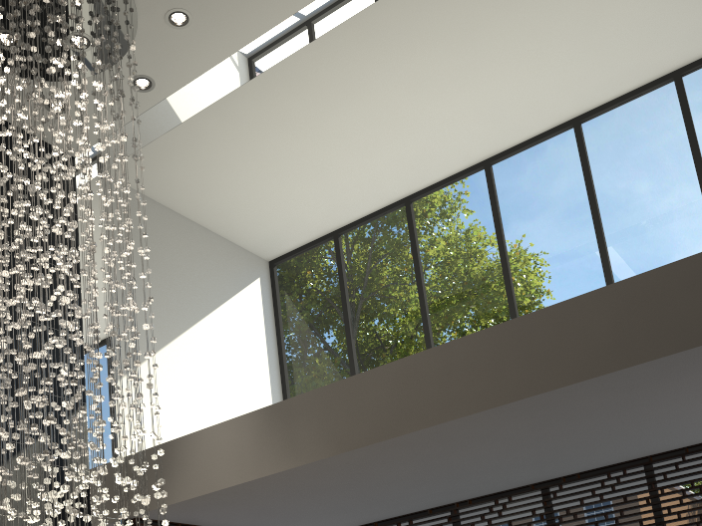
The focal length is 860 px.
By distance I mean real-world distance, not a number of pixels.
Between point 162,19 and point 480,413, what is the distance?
3.59 m

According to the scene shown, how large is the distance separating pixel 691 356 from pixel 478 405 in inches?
47.7

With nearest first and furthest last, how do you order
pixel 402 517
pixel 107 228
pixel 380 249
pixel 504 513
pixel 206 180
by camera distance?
pixel 107 228 < pixel 504 513 < pixel 402 517 < pixel 206 180 < pixel 380 249

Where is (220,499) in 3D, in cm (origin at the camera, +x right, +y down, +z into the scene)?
(-99, 176, 630)

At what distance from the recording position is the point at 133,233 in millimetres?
8003

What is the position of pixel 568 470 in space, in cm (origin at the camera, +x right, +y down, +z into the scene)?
(177, 164, 678)

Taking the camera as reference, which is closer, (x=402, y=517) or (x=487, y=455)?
(x=487, y=455)

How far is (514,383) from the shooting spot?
504 centimetres

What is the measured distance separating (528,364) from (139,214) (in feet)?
8.39

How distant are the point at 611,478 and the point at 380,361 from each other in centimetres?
263

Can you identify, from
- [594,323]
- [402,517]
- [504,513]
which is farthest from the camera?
[402,517]

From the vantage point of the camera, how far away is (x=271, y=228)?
915 cm

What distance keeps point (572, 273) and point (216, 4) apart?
11.7 feet

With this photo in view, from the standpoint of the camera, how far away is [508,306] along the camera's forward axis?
7.90 meters

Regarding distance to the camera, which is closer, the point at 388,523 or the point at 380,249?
the point at 388,523

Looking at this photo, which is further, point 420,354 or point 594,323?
point 420,354

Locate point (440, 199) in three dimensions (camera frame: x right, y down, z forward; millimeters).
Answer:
(860, -579, 8720)

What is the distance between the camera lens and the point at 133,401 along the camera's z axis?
5048 millimetres

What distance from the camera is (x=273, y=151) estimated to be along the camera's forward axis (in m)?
8.04

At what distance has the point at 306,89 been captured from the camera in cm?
739

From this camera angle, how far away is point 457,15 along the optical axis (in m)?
6.91

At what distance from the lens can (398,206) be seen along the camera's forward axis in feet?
29.4

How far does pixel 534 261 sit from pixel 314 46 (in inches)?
103
